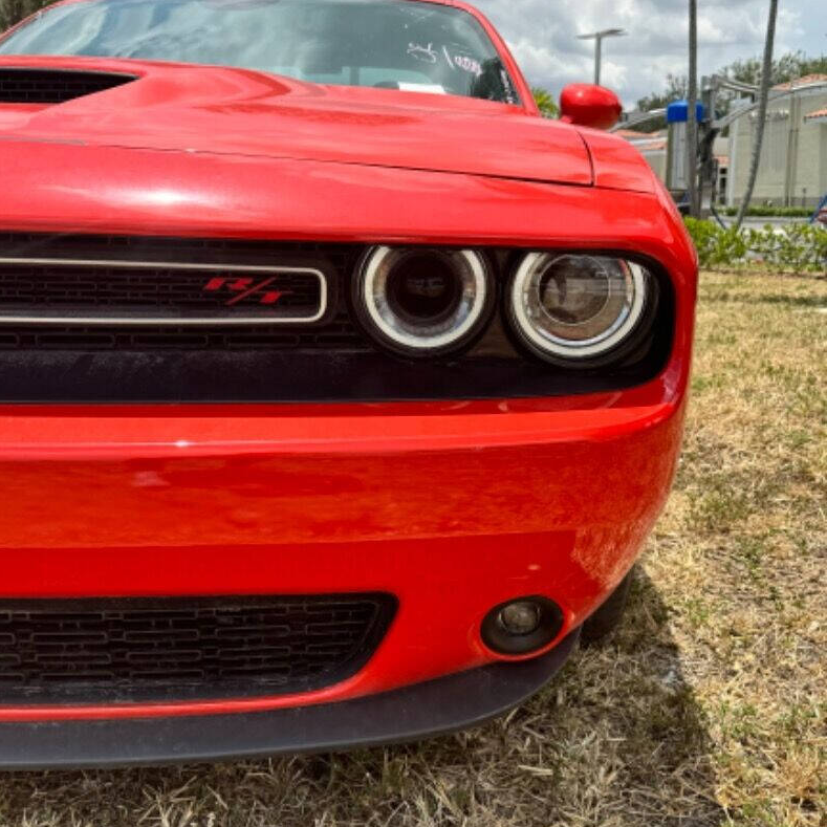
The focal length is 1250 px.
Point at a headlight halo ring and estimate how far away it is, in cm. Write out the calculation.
Location: (583, 345)
Endpoints: (503, 309), (656, 309)
Size in the image = 656 − 503 = 153 px
Actual size ≈ 17.1 cm
Distance = focal length × actual size / size in the image = 1250 × 17.1 / 153 = 139.7 cm
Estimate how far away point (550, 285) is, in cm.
140.7
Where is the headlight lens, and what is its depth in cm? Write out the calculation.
Location: (578, 303)
Endpoints: (508, 307), (649, 300)
Size in the image = √((649 − 508)² + (307 − 300)²) = 141 px
Actual size ≈ 15.7 cm
Distance = focal length × actual size / size in the image = 1250 × 15.7 / 141 = 139.2 cm
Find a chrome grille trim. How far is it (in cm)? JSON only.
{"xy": [100, 319], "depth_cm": 138.2}
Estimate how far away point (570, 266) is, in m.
1.401
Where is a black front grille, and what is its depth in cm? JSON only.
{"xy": [102, 290], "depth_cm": 138.9}
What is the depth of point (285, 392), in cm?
137.1
